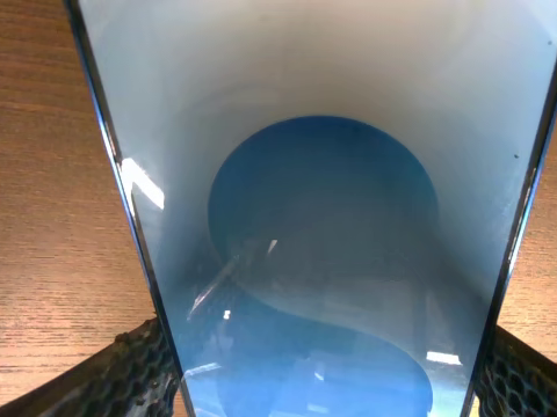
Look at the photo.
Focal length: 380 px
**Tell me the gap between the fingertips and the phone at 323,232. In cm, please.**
3.8 cm.

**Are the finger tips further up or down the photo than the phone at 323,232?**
Down.

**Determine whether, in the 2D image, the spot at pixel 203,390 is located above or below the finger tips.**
Below.

